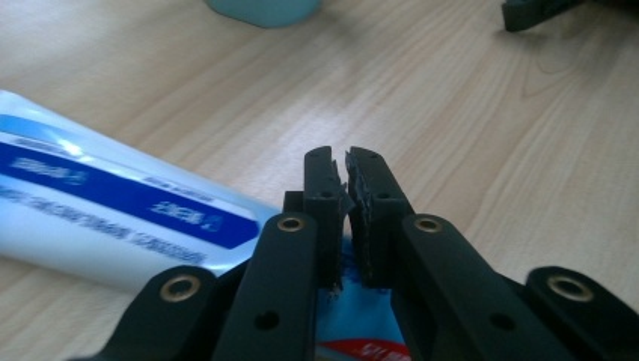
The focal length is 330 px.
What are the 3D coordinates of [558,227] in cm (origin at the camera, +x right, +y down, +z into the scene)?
(11.1, 2.2, 15.1)

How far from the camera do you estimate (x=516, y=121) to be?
17.6 centimetres

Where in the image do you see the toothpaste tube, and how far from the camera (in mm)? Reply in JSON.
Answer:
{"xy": [113, 203], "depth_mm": 99}

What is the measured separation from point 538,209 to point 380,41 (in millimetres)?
121

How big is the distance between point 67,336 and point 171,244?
0.169 ft

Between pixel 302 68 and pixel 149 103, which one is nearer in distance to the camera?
pixel 149 103

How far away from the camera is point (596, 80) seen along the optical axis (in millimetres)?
201

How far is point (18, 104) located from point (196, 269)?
0.405 ft

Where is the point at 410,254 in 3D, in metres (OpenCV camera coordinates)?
(0.019, 0.016, 0.070)

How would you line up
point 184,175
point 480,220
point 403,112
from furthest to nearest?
point 403,112
point 480,220
point 184,175

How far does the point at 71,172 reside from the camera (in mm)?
105

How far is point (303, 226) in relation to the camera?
75 millimetres

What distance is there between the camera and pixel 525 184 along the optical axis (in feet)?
0.52

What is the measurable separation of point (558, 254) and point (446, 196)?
5.5 centimetres

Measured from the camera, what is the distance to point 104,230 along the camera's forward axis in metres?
0.10

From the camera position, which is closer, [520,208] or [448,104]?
[520,208]

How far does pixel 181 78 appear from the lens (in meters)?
0.15

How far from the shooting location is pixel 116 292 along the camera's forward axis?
0.370ft
